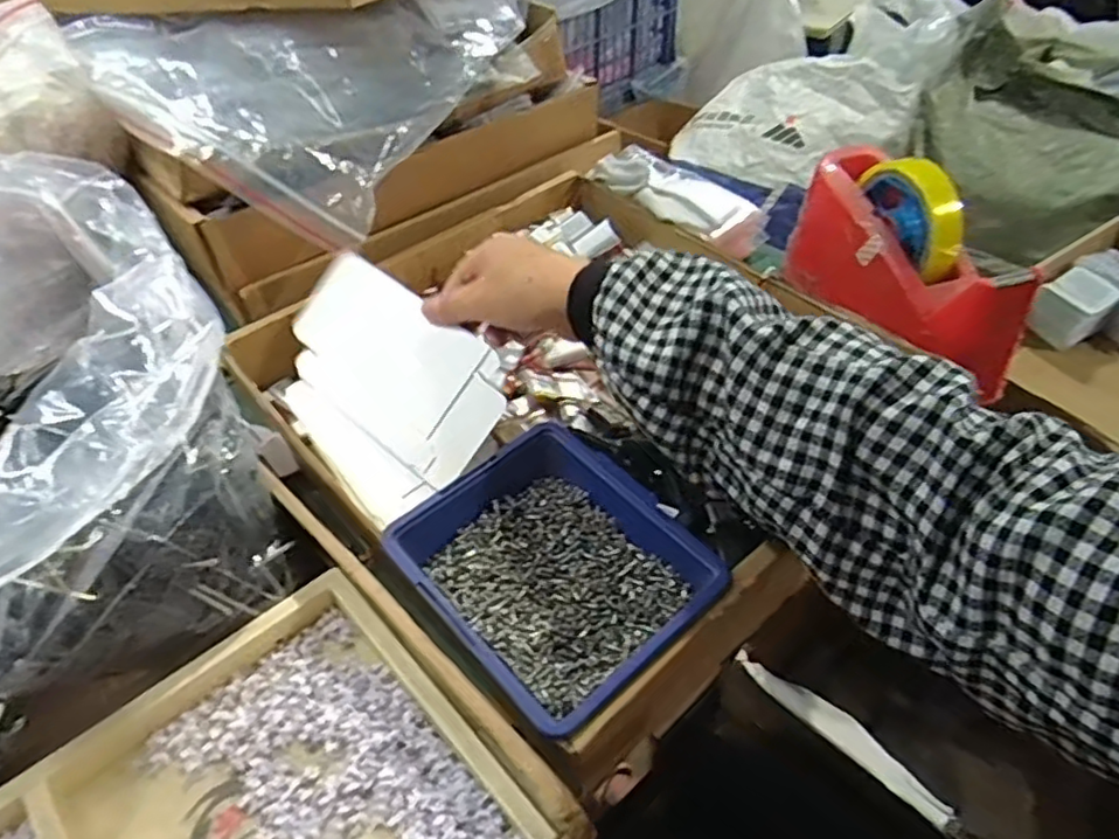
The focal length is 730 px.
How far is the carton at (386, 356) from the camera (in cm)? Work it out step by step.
Opposite edges: (309, 296), (487, 436)
Real span: about 14.9 cm
Span in pixels = sqrt((487 - 309)^2 + (436 - 296)^2) = 226 px
Depth = focal length * real span / span in pixels = 730 * 14.9 / 226 = 48.1 cm
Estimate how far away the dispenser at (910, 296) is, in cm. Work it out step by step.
Opposite edges: (806, 193), (1025, 326)
Real span: about 18.1 cm
Span in pixels = sqrt((1025 - 806)^2 + (326 - 193)^2) = 256 px
Depth = focal length * real span / span in pixels = 730 * 18.1 / 256 = 51.6 cm
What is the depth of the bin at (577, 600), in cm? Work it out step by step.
Opposite edges: (467, 474), (645, 668)
Real span: about 13.8 cm
Span in pixels = sqrt((645 - 467)^2 + (668 - 474)^2) = 263 px
Depth = focal length * real span / span in pixels = 730 * 13.8 / 263 = 38.3 cm
